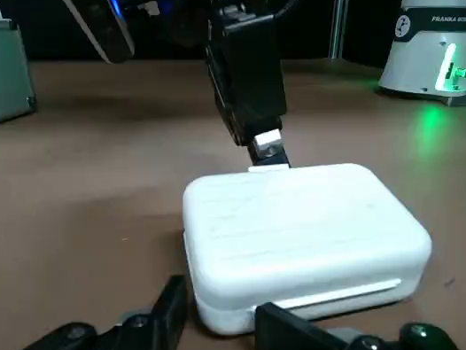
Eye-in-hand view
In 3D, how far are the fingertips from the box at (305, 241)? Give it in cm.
about 4.4 centimetres
